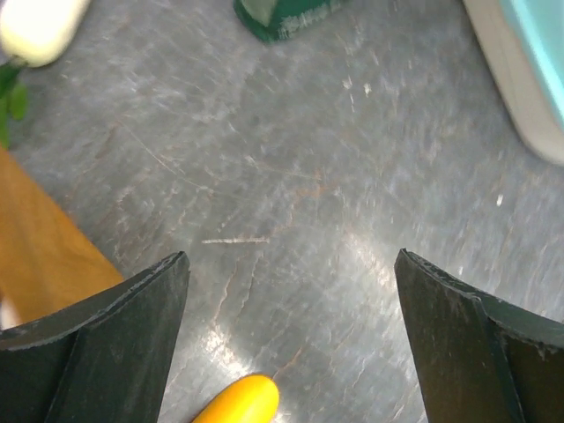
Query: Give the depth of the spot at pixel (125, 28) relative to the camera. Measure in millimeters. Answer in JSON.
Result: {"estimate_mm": 425}
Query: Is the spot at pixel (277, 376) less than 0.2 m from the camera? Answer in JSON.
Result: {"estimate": false}
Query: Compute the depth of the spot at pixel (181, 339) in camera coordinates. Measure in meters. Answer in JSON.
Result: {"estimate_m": 0.383}
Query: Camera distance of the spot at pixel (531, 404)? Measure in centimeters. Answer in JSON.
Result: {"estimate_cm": 6.4}
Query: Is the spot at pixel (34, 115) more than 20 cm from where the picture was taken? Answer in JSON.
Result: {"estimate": true}
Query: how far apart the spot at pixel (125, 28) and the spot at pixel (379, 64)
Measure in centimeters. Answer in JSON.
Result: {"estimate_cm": 29.1}
